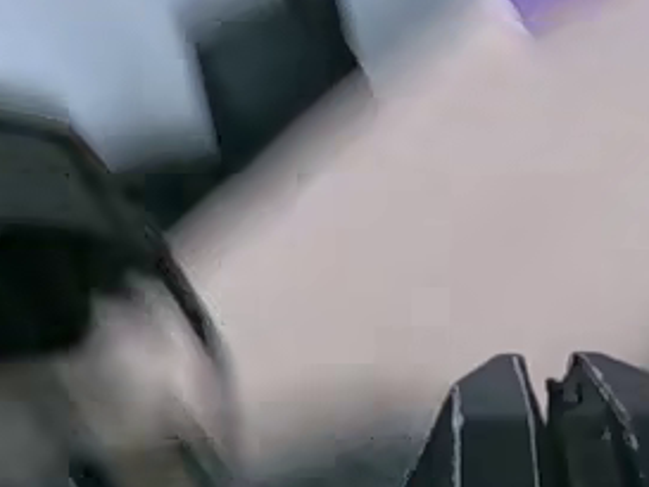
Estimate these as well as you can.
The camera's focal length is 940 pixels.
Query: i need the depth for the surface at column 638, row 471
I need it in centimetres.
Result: 6.6 cm
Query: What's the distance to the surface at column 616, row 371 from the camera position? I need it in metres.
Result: 0.082 m
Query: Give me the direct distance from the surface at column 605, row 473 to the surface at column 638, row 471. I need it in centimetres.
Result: 0.5 cm
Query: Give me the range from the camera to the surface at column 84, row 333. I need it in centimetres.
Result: 19.2 cm
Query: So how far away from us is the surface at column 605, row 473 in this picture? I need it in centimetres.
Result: 7.1 cm
